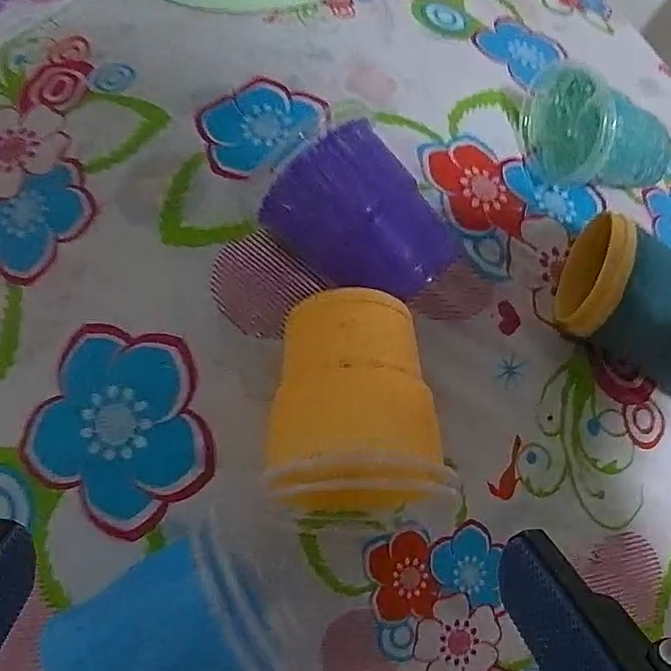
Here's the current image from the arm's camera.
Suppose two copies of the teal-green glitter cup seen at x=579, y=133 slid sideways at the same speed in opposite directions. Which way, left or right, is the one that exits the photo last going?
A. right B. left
B
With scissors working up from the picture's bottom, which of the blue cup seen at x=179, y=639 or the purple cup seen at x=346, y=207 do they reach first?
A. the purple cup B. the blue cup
B
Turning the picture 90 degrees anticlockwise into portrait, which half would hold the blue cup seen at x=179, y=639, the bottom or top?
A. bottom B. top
A
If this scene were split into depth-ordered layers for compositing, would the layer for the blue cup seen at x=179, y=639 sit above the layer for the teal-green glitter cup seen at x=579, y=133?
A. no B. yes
B
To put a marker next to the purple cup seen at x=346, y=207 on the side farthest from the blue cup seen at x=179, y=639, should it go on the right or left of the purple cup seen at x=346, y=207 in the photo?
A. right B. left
A
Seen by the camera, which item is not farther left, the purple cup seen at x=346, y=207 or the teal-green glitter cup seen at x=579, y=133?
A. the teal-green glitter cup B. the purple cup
A
